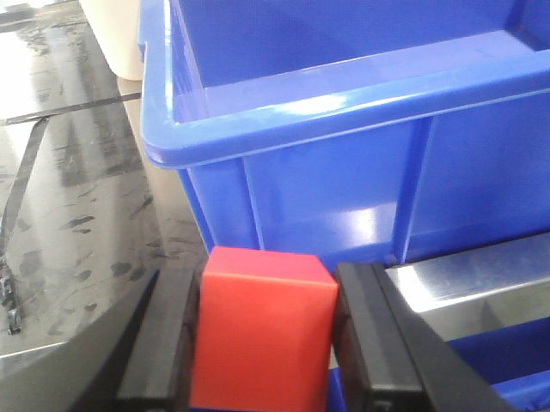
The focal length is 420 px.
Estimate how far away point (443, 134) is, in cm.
22.1
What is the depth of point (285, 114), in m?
0.194
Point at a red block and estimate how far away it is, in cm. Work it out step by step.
Pixel: (268, 302)
Endpoints: (199, 326), (329, 339)
Apparent span = √((329 - 199)² + (339 - 326)²) = 131 px
Real span ≈ 3.3 cm
Distance = focal length × real span / apparent span = 420 × 3.3 / 131 = 10.6 cm
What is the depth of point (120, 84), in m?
0.561
